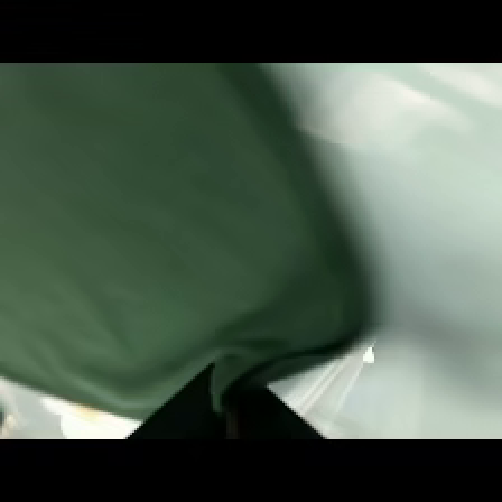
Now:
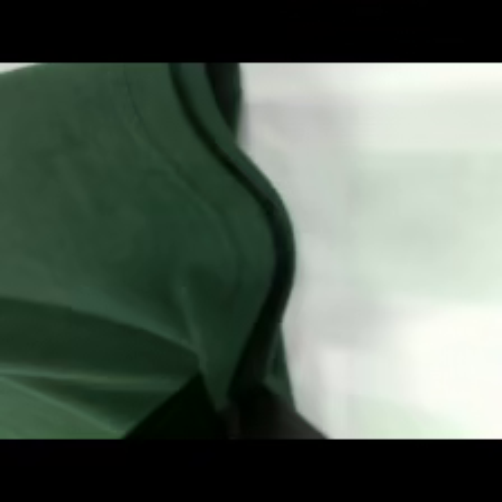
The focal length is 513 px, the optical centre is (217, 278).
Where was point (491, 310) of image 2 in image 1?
out of view
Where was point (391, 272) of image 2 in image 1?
out of view
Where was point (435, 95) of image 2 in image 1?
out of view
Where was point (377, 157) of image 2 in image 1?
out of view
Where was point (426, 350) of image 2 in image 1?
out of view
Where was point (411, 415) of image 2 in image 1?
out of view
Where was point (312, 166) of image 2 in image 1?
out of view
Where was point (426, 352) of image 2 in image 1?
out of view
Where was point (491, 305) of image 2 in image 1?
out of view
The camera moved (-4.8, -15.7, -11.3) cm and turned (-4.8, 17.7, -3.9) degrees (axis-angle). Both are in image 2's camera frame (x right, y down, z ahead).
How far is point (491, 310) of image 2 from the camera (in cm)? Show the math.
In image 1: out of view, so can't triangulate
Estimated depth ~ 13.9 cm
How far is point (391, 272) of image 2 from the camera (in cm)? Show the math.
In image 1: out of view, so can't triangulate
Estimated depth ~ 14.6 cm
